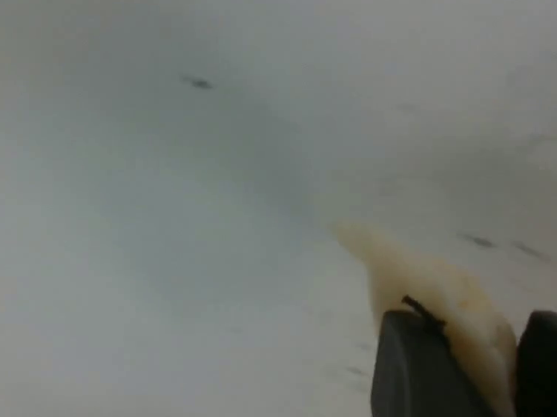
Prompt: How far is the spot at column 428, row 218 from where the picture was taken (centimetres)? Roughly is fine. Leave out the unit.
Response: 16

Prompt: Depth reading at the spot at column 412, row 401 (centimetres)? Roughly is fine. Leave out the unit.
Response: 9

Prompt: Estimate depth: the spot at column 244, row 61. Report lengths in centimetres. Roughly is fine. Leave out the unit.
Response: 16

Prompt: Taking depth into account, what's the distance between the spot at column 412, row 401 and the spot at column 127, row 380 (centimetres)? Roughly is fine. Leave out the unit.
Response: 8

Prompt: What's the depth to the spot at column 193, row 125 (centimetres)? Roughly is fine. Leave out the unit.
Response: 15

